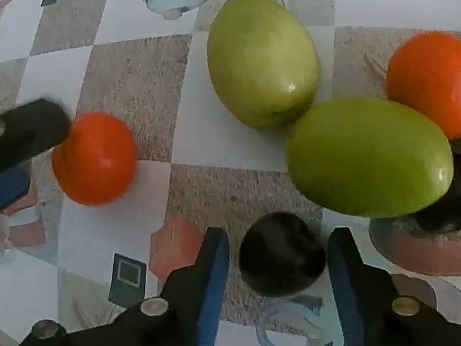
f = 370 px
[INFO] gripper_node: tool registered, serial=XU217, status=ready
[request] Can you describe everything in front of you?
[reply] Several smooth, rounded objects that look like fruit lie on a patterned, checkered surface. Two are green and oval, two are orange-red and round, and a dark round one sits between the gripper's fingers, with another dark one partly hidden at the right. A dark, blurry object also reaches in from the left edge.
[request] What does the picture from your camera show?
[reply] It shows a gripper with dark fingers positioned around a dark round object, with green and orange-red fruit-like objects nearby on a checkered surface.
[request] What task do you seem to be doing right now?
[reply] Picking up a dark round object
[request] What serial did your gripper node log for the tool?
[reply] The logged serial is XU217.
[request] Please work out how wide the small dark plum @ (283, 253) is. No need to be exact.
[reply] The small dark plum @ (283, 253) is approximately 0.03m in width.
